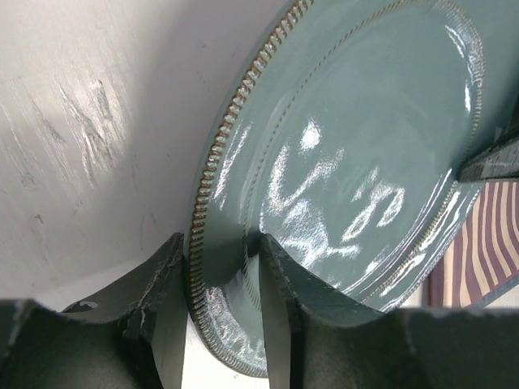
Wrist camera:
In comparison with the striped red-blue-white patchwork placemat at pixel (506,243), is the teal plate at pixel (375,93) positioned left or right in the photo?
Left
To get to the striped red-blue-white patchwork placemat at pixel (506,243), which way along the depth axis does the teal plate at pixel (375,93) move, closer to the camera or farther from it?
Farther
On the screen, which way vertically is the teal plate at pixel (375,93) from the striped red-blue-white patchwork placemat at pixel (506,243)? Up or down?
Up
